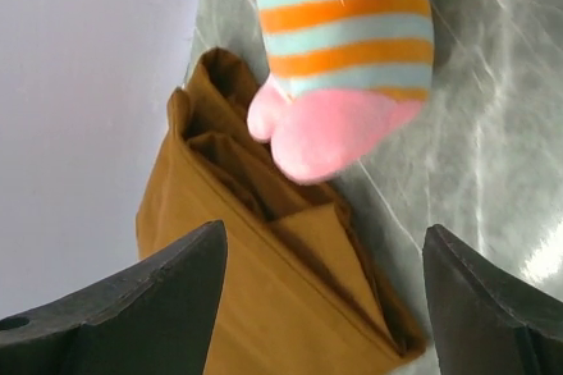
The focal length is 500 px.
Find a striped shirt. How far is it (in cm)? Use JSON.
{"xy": [332, 37], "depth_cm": 17.7}
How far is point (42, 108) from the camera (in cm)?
33.7
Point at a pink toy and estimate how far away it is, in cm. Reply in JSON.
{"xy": [320, 118], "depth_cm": 18.3}
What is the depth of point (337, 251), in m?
0.274
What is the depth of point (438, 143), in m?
0.241
